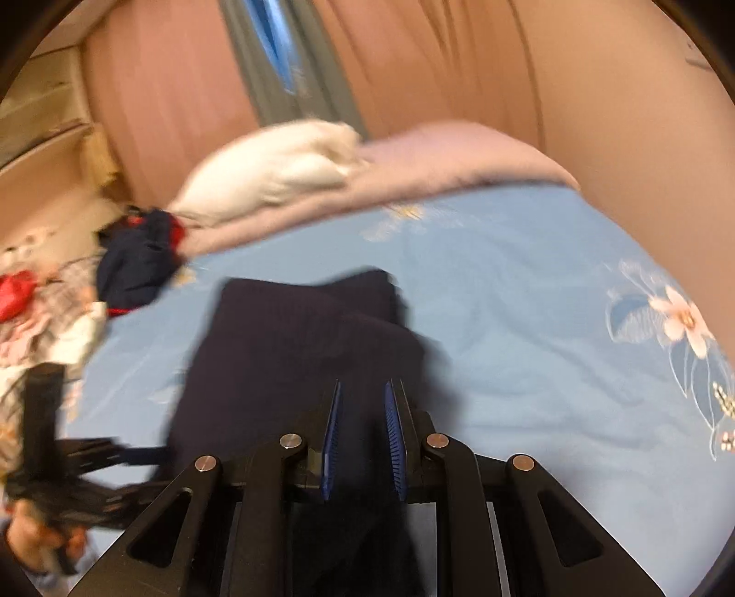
How far is the spot at column 608, row 314 from where the picture was taken?
20.8 cm
Who's farther from the camera here, the spot at column 274, row 189 or the spot at column 157, row 349?
The spot at column 274, row 189
Could you estimate how far the spot at column 189, row 356 is from the camera?
36.3 cm
